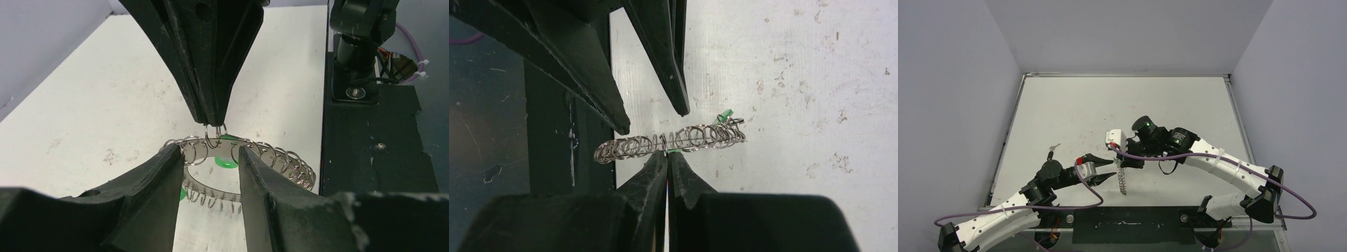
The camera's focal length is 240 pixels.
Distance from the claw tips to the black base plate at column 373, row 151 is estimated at 30.2 cm.
